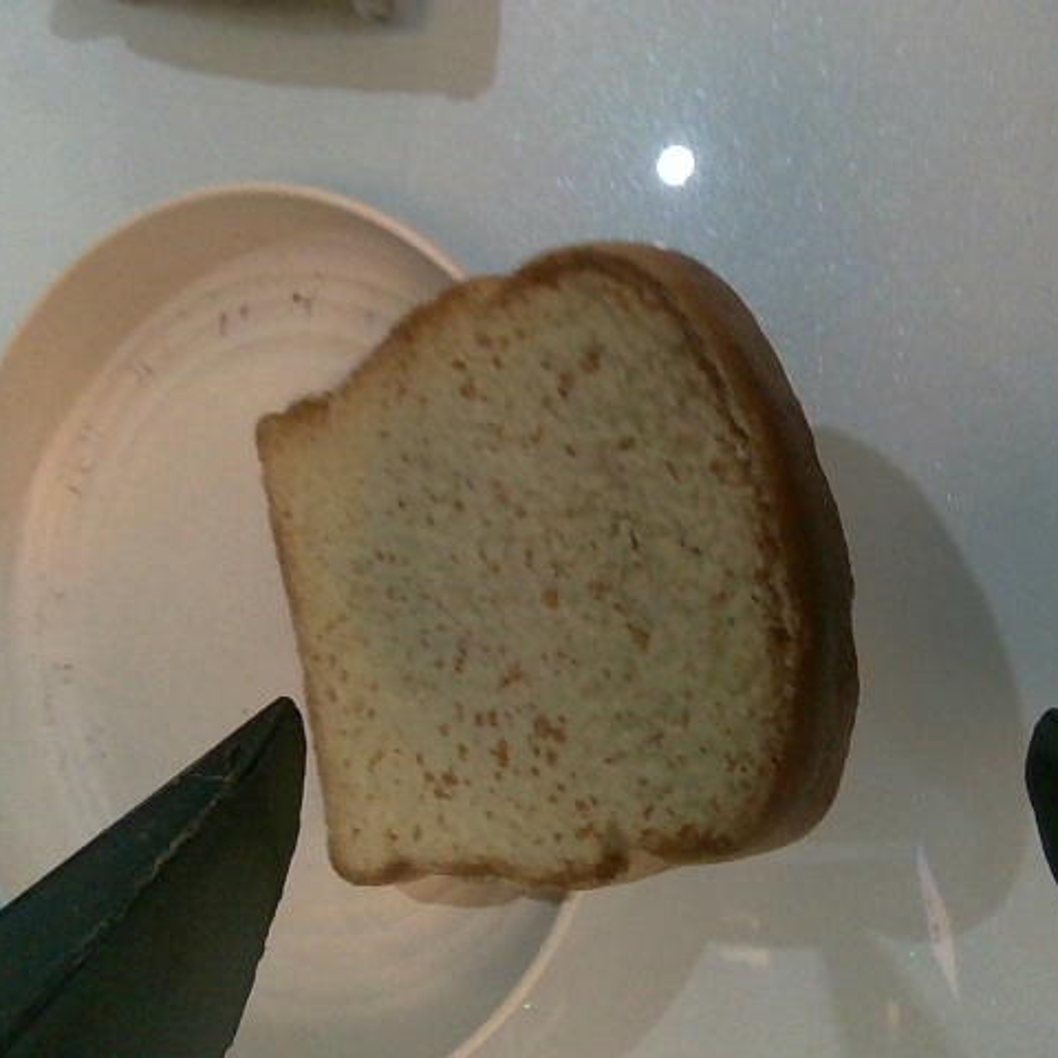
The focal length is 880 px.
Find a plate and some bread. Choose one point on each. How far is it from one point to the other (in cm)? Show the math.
Plate: at (115, 616), depth ≈ 26.1 cm
Bread: at (556, 527), depth ≈ 14.4 cm
Gap in the image plane ≈ 13.9 cm
Depth gap = 26.1 - 14.4 = 11.7 cm
Total distance = √(gap in the image plane² + depth gap²) = √(13.9² + 11.7²) = 18.2 cm
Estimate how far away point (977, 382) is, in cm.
17.4
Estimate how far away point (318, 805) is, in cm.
22.9
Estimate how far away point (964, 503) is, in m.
0.174
